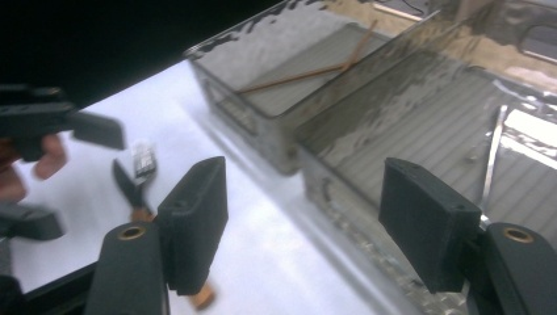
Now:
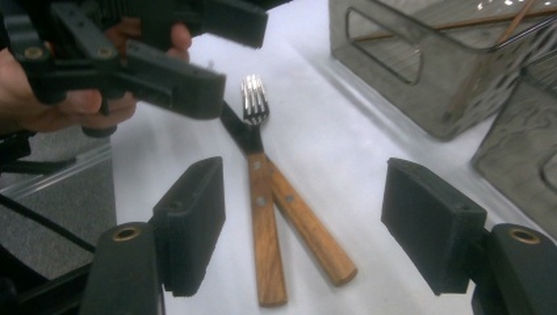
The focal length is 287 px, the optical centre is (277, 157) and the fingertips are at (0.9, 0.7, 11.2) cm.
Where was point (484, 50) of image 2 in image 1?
[279, 116]
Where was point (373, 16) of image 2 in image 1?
[218, 88]
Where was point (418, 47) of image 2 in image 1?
[245, 113]
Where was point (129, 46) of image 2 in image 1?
out of view
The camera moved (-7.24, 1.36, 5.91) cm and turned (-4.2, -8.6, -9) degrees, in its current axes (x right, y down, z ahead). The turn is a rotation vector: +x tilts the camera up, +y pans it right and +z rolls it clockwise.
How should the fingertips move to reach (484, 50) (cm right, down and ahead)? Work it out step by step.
Same point in image 1: (279, 116)
Lens distortion: small
Without the rotation = (279, 116) rotated by (4.2, 8.6, 9) degrees = (331, 98)
Shift in x = 331 - 484 = -153 px
Pixels from centre = 331 - 277 = 54 px
Depth = (focal length · move right - pixels from centre · move ahead) / shift = (287 · (-7.24) - 54 · 5.91) / (-153) = (-2077.88 - 319.14) / (-153) = -2397.02 / (-153) = 15.7 cm
Right of the camera = (x - centre x) · depth / focal length = (484 - 277) · 15.7 / 287 = 11.3 cm
Down from the camera = (y - centre y) · depth / focal length = (50 - 157) · 15.7 / 287 = -5.9 cm
Offset = (right, down, depth) - fingertips = (11.3, -5.9, 15.7) - (0.9, 0.7, 11.2) = (10.4, -6.6, 4.5) cm
Is that point where the fingertips would close? no
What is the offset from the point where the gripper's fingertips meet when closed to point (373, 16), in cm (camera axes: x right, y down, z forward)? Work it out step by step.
Same point in image 1: (218, 88)
Lens distortion: small
Without the rotation = (218, 88) rotated by (4.2, 8.6, 9) degrees = (274, 62)
Shift in x = 274 - 373 = -99 px
Pixels from centre = 274 - 277 = -3 px
Depth = (focal length · move right - pixels from centre · move ahead) / shift = (287 · (-7.24) - (-3) · 5.91) / (-99) = (-2077.88 - (-17.73)) / (-99) = -2060.15 / (-99) = 20.8 cm
Right of the camera ≈ 7.0 cm
Down from the camera ≈ -10.4 cm
Offset = (right, down, depth) - fingertips = (7.0, -10.4, 20.8) - (0.9, 0.7, 11.2) = (6.1, -11.1, 9.6) cm
Is that point where the fingertips would close? no
